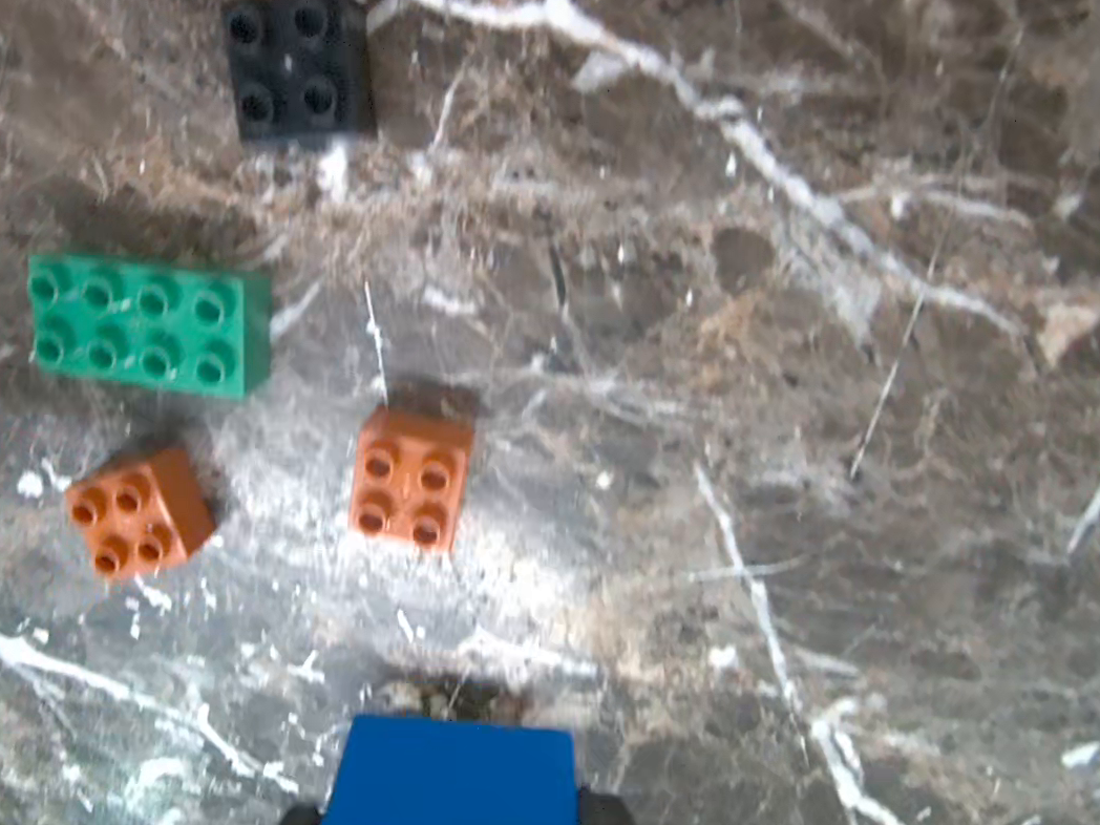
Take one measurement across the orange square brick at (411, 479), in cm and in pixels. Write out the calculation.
Real size ≈ 3.1 cm
Edges: (355, 468), (463, 491)
Size in pixels = √((463 − 355)² + (491 − 468)²) = 110 px
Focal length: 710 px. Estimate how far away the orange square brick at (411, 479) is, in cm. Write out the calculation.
Depth = focal length × real size ÷ size in pixels = 710 × 3.1 ÷ 110 = 20.0 cm
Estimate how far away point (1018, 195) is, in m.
0.178
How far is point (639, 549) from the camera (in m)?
0.221
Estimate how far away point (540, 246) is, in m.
0.197
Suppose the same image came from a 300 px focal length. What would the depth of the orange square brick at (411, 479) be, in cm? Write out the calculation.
Depth = focal length × real size ÷ size in pixels = 300 × 3.1 ÷ 110 = 8.5 cm
